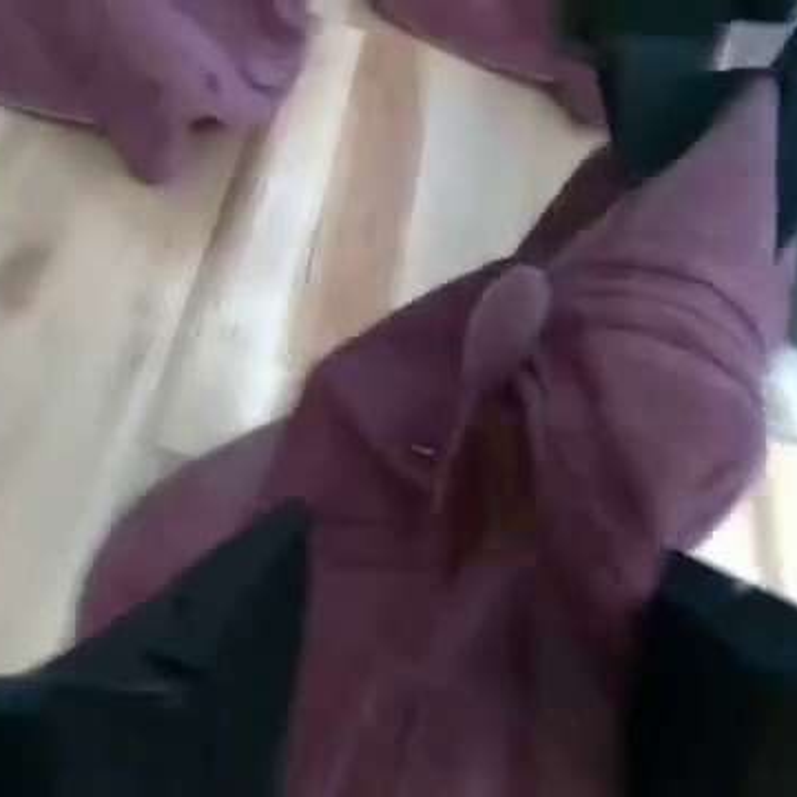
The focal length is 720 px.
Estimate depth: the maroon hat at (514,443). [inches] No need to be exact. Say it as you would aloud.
Four inches
